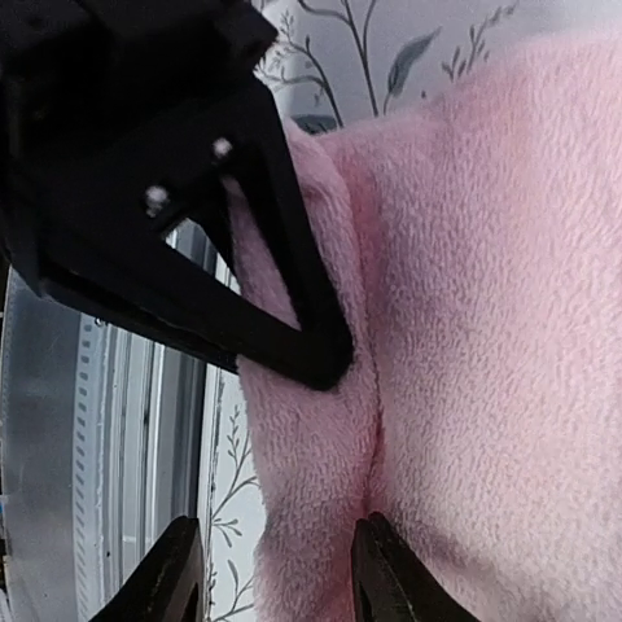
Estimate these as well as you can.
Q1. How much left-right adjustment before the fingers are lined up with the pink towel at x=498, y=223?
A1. Around 4.8 cm right.

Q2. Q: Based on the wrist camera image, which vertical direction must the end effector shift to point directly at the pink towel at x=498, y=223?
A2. Up, as the camera sees it.

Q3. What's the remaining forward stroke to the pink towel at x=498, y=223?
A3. 2.4 cm ahead.

